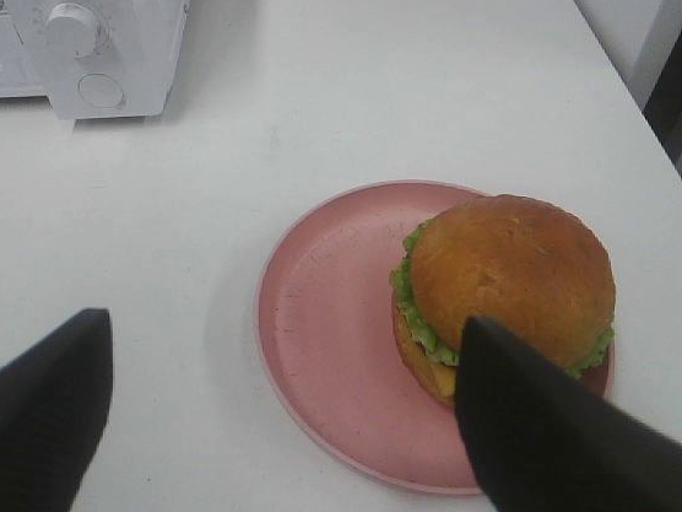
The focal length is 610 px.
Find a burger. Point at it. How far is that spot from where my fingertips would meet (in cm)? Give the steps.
Where the fingertips would meet: pixel (290, 353), depth ≈ 12.0 cm
Burger: pixel (510, 269), depth ≈ 27.5 cm
Ahead = object depth - fingertip depth = 27.5 - 12.0 = 15.5 cm
Right of the fingertips ≈ 9.9 cm
Down from the fingertips ≈ 0.3 cm
Total distance = √(ahead² + right² + down²) = √(15.5² + 9.9² + 0.3²) = 18.4 cm
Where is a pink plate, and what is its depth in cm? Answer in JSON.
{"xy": [326, 306], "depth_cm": 37.9}
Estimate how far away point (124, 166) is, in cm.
50.0
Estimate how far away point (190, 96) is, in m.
0.554
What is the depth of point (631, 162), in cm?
45.4
